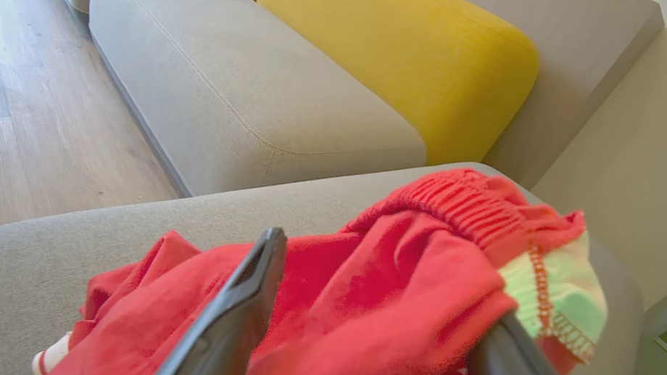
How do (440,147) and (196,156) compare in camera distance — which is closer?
(196,156)

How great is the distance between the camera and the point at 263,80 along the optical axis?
767mm

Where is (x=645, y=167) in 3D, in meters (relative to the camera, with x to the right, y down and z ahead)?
(1.006, -0.064, 1.083)

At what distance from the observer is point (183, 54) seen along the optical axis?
30.72 inches

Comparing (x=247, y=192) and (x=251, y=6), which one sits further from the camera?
(x=251, y=6)

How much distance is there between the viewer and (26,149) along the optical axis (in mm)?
861

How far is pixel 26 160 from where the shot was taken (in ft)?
2.740

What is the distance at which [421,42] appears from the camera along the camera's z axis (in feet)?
3.132

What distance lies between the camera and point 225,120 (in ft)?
2.181

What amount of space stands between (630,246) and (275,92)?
123.7cm

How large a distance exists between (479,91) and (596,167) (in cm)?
63.8

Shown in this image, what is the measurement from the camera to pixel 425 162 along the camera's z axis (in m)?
0.916

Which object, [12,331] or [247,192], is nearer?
[12,331]

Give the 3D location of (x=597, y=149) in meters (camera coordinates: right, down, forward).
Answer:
(0.907, -0.131, 1.172)

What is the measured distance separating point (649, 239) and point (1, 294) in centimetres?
151.5

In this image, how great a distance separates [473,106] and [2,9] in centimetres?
168.7

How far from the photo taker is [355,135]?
0.743m

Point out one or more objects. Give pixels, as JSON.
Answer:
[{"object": "red clothing", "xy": [361, 324]}]
